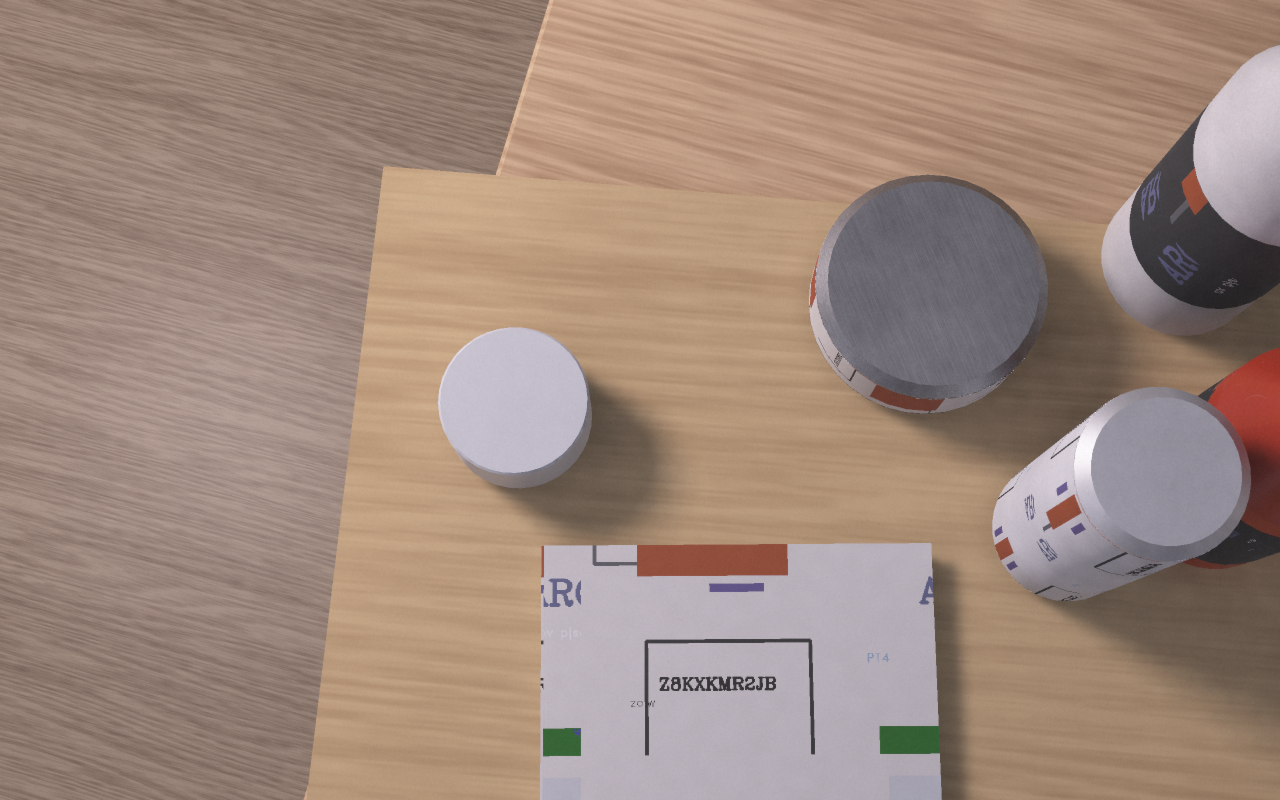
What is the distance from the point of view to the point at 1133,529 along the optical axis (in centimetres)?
51.6

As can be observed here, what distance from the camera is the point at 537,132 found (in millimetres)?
685

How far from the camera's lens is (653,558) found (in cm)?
63.9

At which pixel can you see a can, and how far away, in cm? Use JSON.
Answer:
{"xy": [1123, 496], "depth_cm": 51.8}

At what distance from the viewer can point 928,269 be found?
2.084 ft

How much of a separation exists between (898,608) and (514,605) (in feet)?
0.462

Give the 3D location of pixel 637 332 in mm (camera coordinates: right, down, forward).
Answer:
(-1, -26, 667)

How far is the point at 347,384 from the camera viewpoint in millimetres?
1441

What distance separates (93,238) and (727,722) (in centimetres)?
100.5

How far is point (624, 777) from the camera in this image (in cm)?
62.3

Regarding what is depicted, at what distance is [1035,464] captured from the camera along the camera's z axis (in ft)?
1.951

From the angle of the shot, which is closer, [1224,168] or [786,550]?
[1224,168]

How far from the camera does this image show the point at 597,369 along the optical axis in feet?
2.178

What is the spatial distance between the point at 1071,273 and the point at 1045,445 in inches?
2.70

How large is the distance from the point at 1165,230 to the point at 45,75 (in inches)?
45.51

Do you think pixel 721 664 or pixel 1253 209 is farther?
pixel 721 664

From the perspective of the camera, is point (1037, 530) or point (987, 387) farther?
point (987, 387)

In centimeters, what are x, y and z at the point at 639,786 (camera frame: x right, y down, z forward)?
(0.0, 13.8, 62.3)
